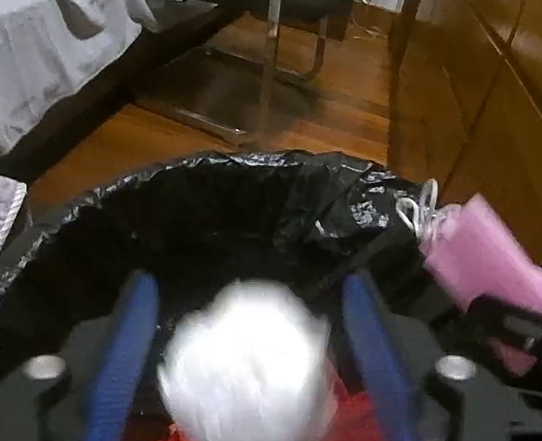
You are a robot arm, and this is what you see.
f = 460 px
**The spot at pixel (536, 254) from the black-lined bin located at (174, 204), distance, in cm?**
The distance is about 32.0 centimeters.

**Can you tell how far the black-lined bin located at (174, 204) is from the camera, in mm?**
It's 307 millimeters away.

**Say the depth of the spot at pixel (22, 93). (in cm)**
79.3 centimeters from the camera.

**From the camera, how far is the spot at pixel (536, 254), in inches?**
14.6 inches.

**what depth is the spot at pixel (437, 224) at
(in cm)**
I'd say 20.6 centimeters.

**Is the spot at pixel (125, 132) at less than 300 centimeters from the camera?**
Yep

